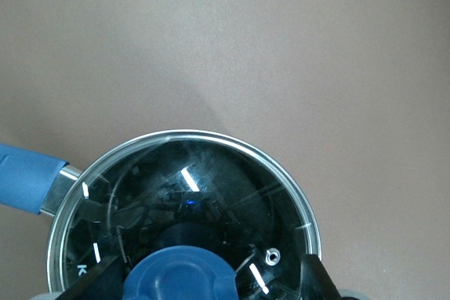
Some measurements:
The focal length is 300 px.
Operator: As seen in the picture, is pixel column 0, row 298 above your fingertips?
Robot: No.
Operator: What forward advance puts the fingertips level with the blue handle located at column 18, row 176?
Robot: 0.023 metres.
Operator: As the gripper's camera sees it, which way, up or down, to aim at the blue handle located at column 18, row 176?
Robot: Up.
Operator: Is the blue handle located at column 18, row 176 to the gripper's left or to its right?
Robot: Left.
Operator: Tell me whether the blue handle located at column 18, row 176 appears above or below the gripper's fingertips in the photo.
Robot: Above.
